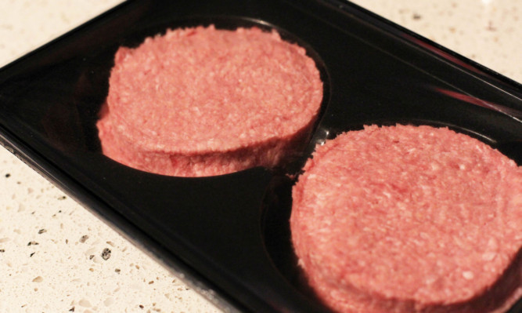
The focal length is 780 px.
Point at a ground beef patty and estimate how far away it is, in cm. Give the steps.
Location: (210, 101)
Edges: (102, 115), (321, 87)
Size in the image = √((321 − 102)² + (115 − 87)²) = 221 px
Real size ≈ 10.3 cm
Distance = focal length × real size / size in the image = 780 × 10.3 / 221 = 36.4 cm
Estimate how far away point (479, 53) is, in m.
0.430
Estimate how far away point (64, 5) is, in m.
0.476
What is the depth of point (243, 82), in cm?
37.2
